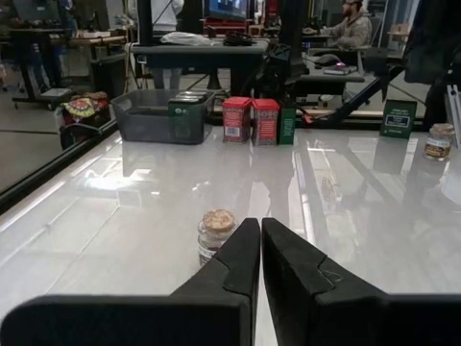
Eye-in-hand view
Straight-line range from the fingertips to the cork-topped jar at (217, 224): 18 centimeters.
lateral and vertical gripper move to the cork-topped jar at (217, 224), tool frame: 2 centimeters to the left, 8 centimeters down.
